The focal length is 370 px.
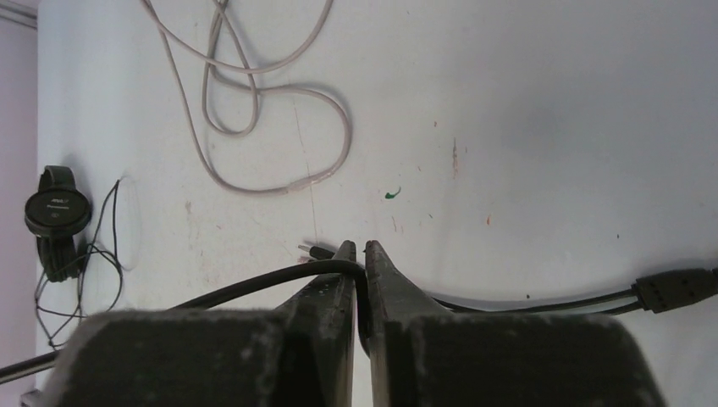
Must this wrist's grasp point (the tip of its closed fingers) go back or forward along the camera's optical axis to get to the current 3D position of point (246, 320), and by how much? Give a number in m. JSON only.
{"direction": "back", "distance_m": 0.115}

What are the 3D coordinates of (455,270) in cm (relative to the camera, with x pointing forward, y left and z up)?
(21.3, -5.5, -3.9)

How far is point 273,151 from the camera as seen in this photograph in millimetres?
303

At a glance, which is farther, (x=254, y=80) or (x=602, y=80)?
(x=254, y=80)

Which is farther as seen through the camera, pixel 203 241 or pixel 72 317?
pixel 72 317

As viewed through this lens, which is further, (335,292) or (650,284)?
(650,284)

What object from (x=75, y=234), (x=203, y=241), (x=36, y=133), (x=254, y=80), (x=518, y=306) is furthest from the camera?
(x=36, y=133)

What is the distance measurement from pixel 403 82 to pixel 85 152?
528 mm

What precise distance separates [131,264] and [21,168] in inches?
19.20

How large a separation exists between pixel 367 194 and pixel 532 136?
0.109 m

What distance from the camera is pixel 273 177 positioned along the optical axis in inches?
11.94

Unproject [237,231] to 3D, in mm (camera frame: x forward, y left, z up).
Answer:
(327, 112, -24)

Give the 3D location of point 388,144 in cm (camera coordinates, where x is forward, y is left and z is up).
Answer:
(24.1, -1.7, 3.9)

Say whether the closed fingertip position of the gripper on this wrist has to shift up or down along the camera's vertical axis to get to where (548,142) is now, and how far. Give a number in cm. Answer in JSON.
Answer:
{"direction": "up", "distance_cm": 5.0}

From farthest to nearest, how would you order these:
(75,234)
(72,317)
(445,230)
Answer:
1. (72,317)
2. (75,234)
3. (445,230)

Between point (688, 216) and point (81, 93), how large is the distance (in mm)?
713

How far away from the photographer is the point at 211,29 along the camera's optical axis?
35.3cm

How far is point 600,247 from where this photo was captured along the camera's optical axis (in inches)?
6.81

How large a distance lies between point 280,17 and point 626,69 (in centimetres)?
25.2

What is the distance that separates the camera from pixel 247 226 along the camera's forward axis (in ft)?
1.046

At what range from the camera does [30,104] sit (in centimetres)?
72.4

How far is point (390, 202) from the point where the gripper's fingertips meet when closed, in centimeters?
9.4

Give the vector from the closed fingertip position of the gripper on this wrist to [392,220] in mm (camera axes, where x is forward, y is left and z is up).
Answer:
(88, -20, 7)

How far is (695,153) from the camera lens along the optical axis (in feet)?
0.508

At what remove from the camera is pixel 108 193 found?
0.482 metres

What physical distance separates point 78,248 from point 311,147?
458 millimetres

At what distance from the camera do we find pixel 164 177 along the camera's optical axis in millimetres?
402
